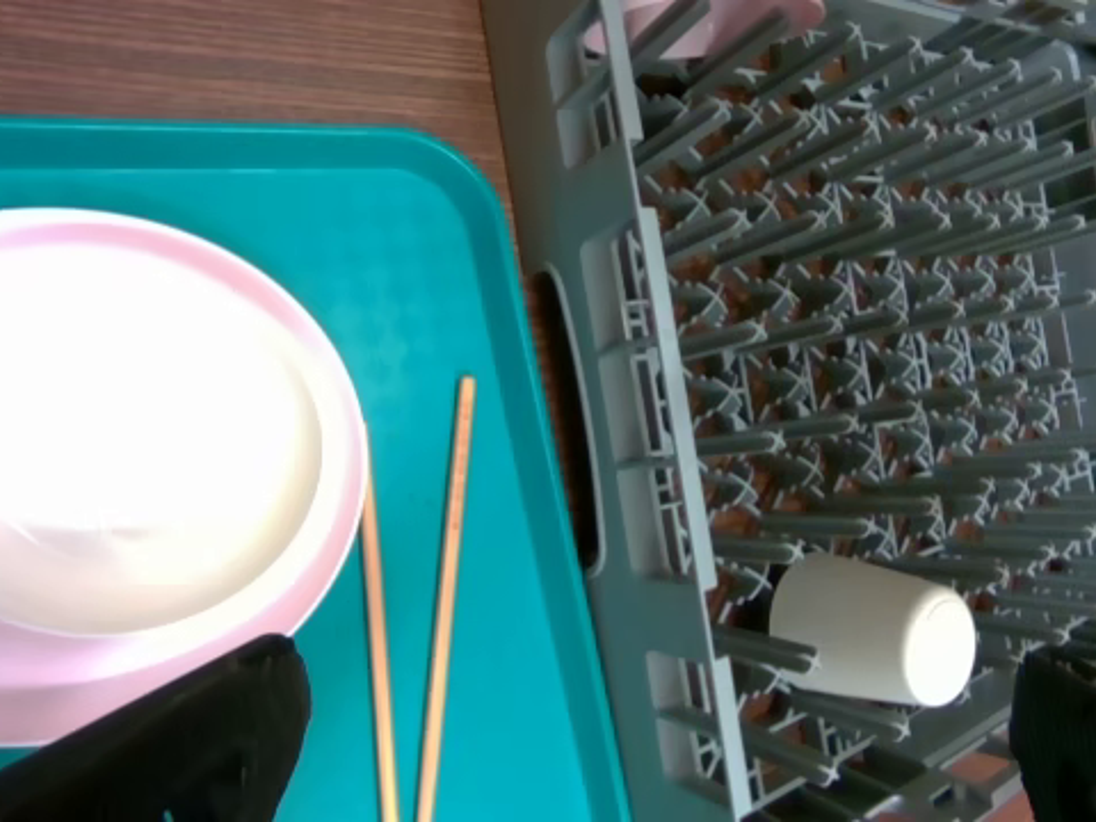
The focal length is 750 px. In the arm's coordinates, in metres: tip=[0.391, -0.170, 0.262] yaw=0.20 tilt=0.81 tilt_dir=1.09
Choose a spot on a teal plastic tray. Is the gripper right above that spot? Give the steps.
Teal plastic tray: pixel (352, 208)
Spot straight below the gripper: (319, 561)
Offset right in the picture ≈ 0.006 m
Offset up in the picture ≈ 0.158 m
Picture right, in the arm's axes = (cos(yaw), sin(yaw)) = (cos(0.20), sin(0.20)) = (0.980, 0.199)
Picture up, in the arm's axes = (-sin(yaw), cos(yaw)) = (-0.199, 0.980)
Move = offset right * picture right + offset up * picture up = 0.006 * (0.980, 0.199) + 0.158 * (-0.199, 0.980) = (-0.026, 0.156) m
New position = tip + move = (0.391, -0.170) + (-0.026, 0.156) = (0.365, -0.014) m
Distance to move = sqrt((-0.026)^2 + 0.156^2) = 0.158 m
Lined up (within 0.02 m)? 0.158 >= 0.02, so no
